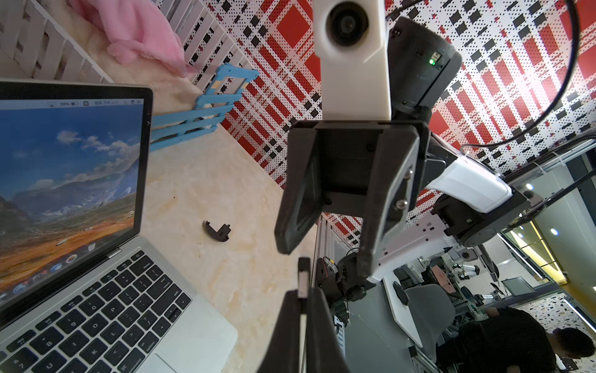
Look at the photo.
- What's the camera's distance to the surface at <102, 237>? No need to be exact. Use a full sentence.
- The surface at <102, 237> is at a depth of 25 centimetres.
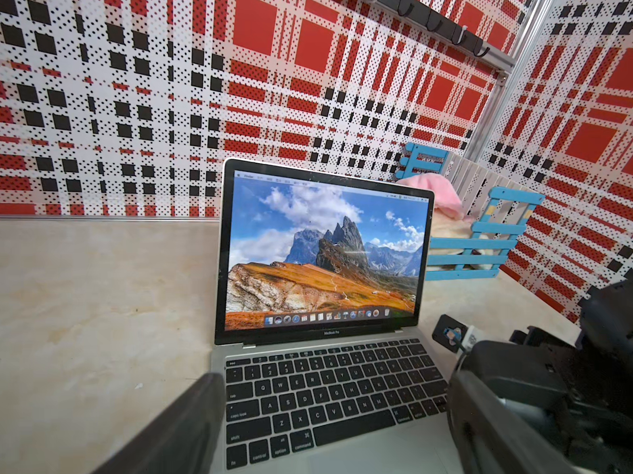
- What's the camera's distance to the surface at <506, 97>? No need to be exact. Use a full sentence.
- The surface at <506, 97> is at a depth of 72 centimetres.
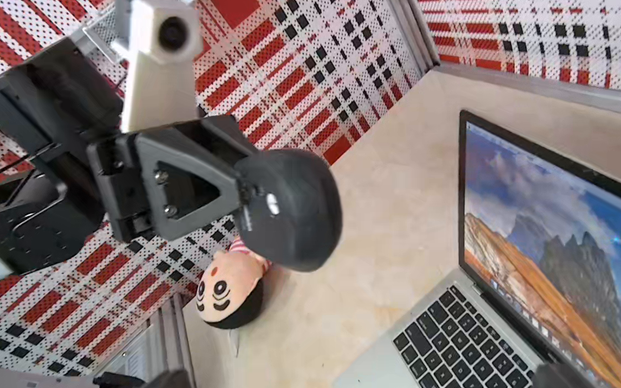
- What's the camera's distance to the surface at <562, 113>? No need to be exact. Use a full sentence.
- The surface at <562, 113> is at a depth of 52 centimetres.
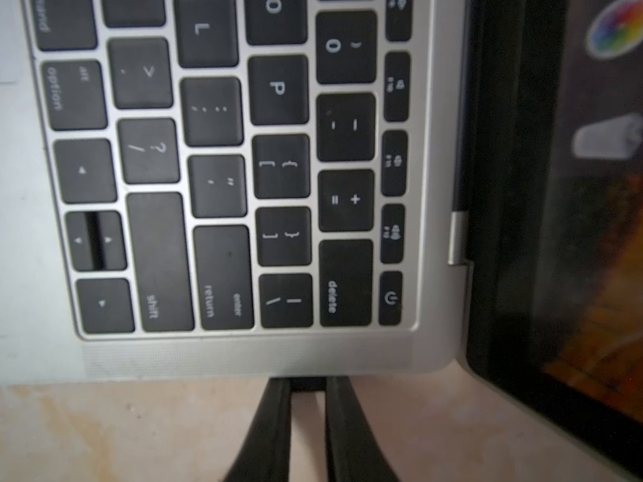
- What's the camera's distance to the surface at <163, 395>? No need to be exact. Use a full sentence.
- The surface at <163, 395> is at a depth of 10 centimetres.
